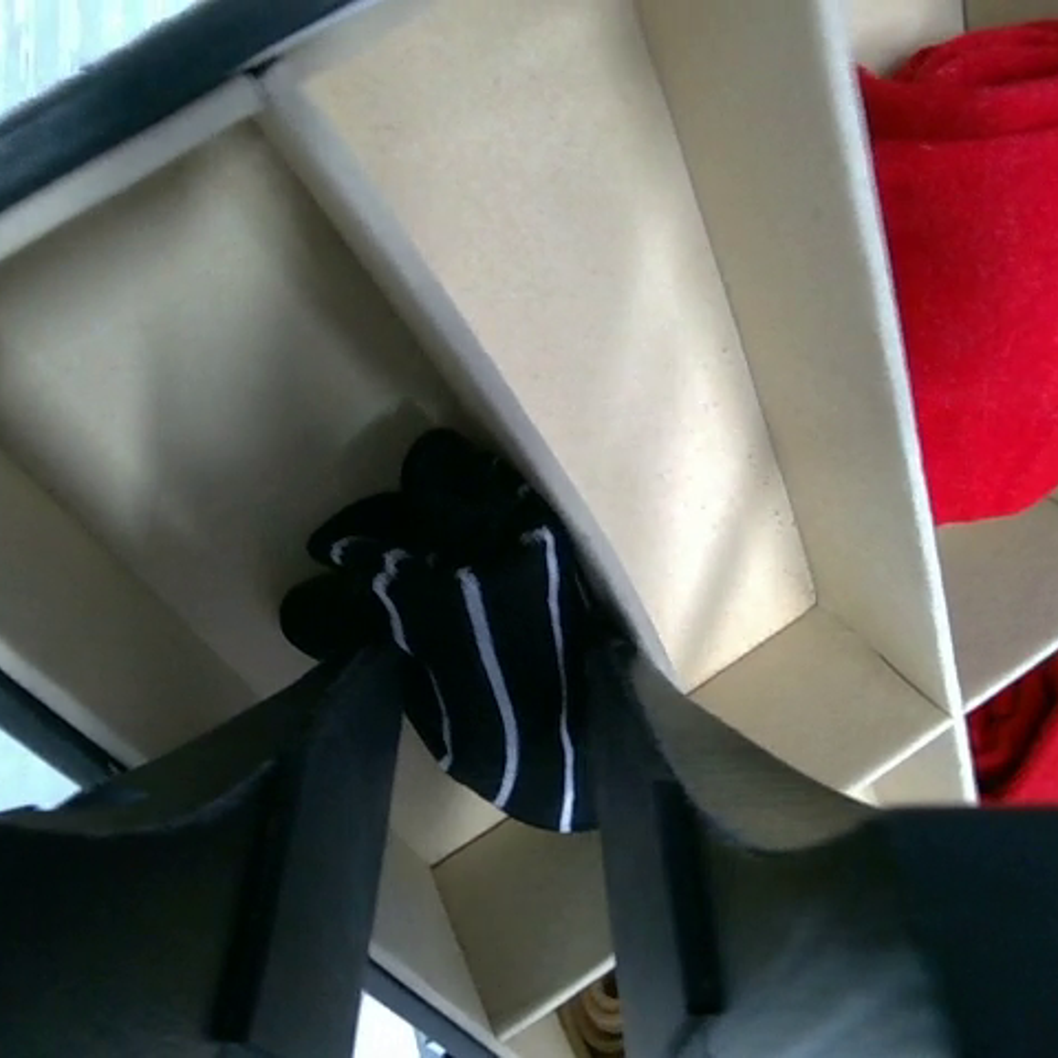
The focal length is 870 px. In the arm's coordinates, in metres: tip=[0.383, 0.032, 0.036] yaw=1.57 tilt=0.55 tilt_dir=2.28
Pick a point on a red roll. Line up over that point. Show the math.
Red roll: pixel (1008, 133)
Going straight down, the gripper lands at: (493, 637)
Gap right in the picture ~ 0.068 m
Gap up in the picture ~ 0.080 m
Picture right, in the arm's axes = (cos(yaw), sin(yaw)) = (cos(1.57), sin(1.57)) = (0.001, 1.000)
Picture up, in the arm's axes = (-sin(yaw), cos(yaw)) = (-1.000, 0.001)
Move = gap right * picture right + gap up * picture up = 0.068 * (0.001, 1.000) + 0.080 * (-1.000, 0.001) = (-0.080, 0.068) m
Target = tip + move = (0.383, 0.032) + (-0.080, 0.068) = (0.303, 0.100) m
Distance to move = sqrt((-0.080)**2 + 0.068**2) = 0.105 m
Already lined up (within 0.02 m)? 0.105 >= 0.02, so no
